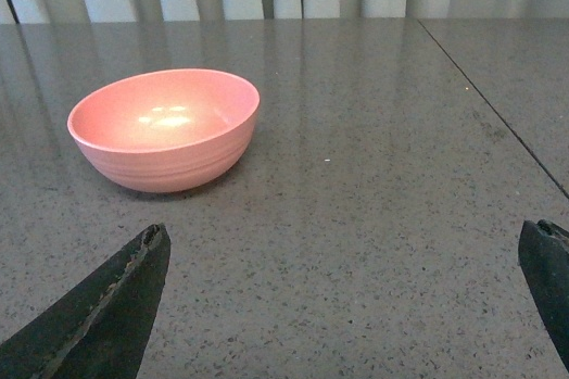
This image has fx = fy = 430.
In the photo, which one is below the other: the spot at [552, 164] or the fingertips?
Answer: The fingertips.
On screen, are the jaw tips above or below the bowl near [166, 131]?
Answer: Below.
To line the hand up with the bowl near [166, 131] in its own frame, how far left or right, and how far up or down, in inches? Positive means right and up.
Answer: (-5, -5)
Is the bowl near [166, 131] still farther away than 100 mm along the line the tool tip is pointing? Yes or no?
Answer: Yes.
